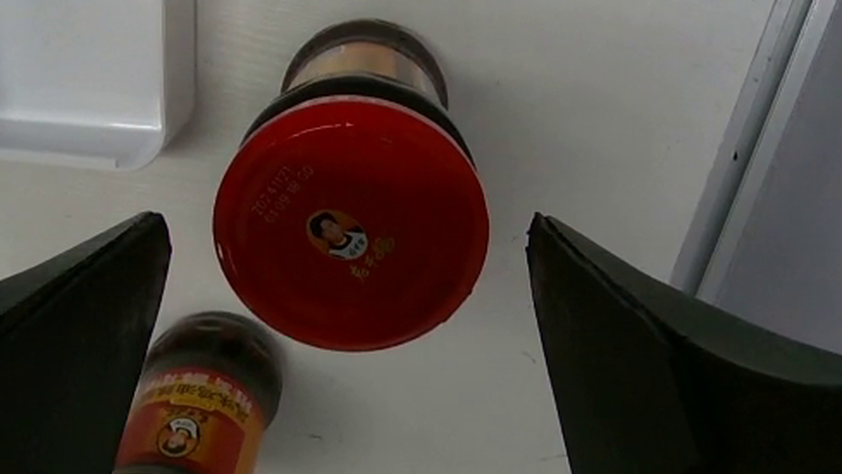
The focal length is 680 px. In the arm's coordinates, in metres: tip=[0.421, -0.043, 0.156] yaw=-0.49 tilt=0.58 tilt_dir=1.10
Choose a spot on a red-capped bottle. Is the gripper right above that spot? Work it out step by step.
Red-capped bottle: at (350, 247)
Spot straight below the gripper: (349, 214)
Offset right in the picture ~ 0.000 m
Offset up in the picture ~ -0.008 m
Picture right, in the arm's axes = (cos(yaw), sin(yaw)) = (cos(-0.49), sin(-0.49)) = (0.882, -0.471)
Picture up, in the arm's axes = (-sin(yaw), cos(yaw)) = (0.471, 0.882)
Move = offset right * picture right + offset up * picture up = 0.000 * (0.882, -0.471) + (-0.008) * (0.471, 0.882) = (-0.004, -0.007) m
New position = tip + move = (0.421, -0.043) + (-0.004, -0.007) = (0.417, -0.050) m
Distance to move = sqrt((-0.004)**2 + (-0.007)**2) = 0.008 m
Lined up (within 0.02 m)? 0.008 < 0.02, so yes
